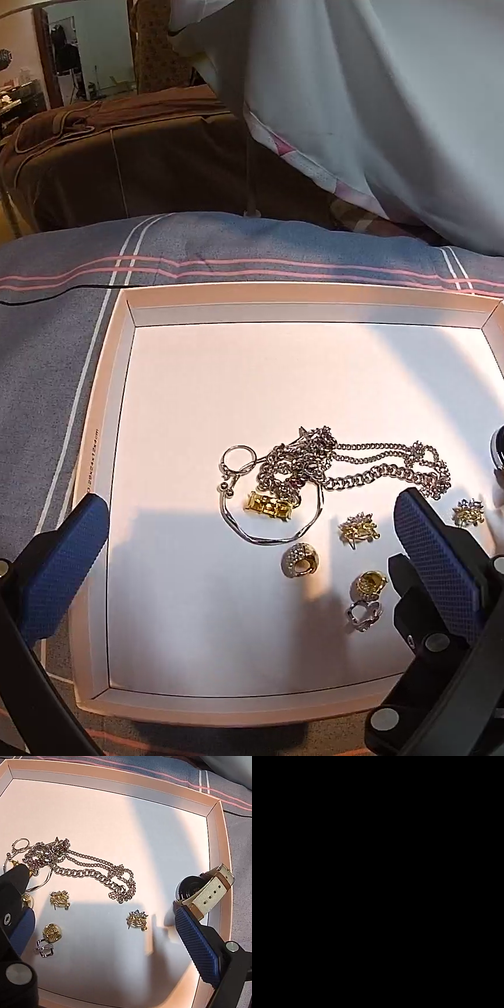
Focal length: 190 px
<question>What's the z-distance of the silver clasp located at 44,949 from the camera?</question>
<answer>around 0.154 meters</answer>
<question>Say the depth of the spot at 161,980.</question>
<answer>around 0.163 meters</answer>
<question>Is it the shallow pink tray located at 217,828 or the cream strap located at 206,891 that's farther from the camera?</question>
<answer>the shallow pink tray</answer>
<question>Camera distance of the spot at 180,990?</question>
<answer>around 0.162 meters</answer>
